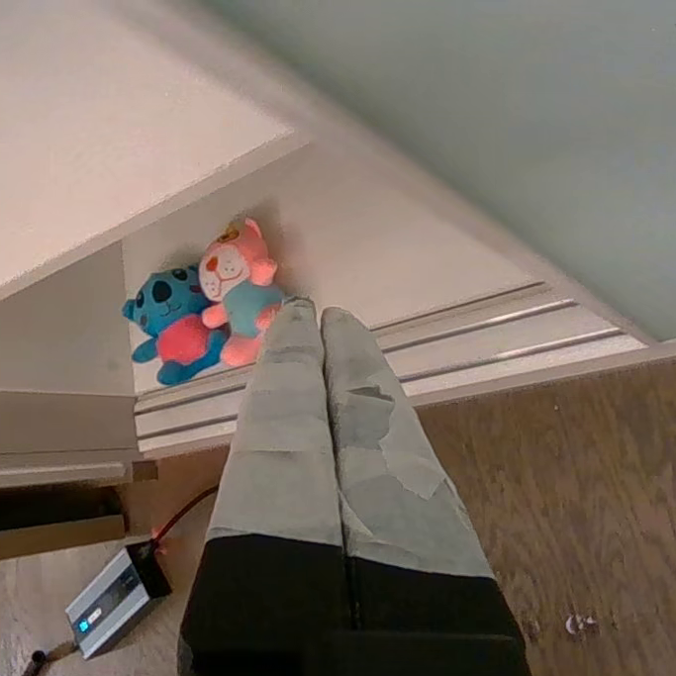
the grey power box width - 111 millimetres
